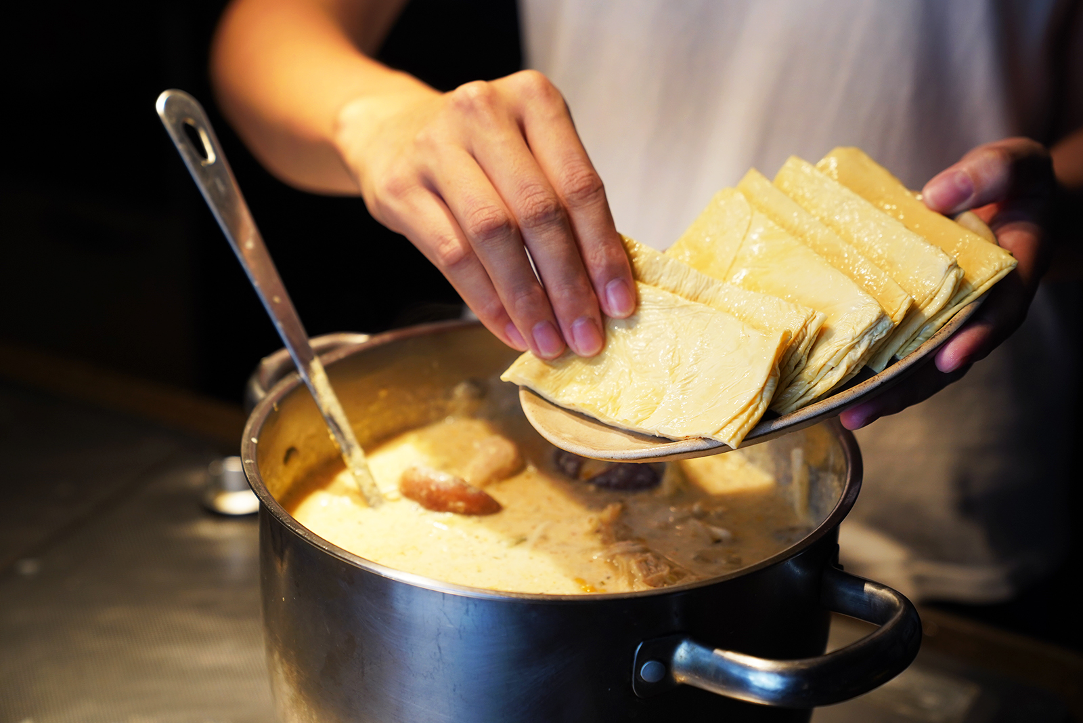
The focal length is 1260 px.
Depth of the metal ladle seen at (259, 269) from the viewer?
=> 52.7 cm.
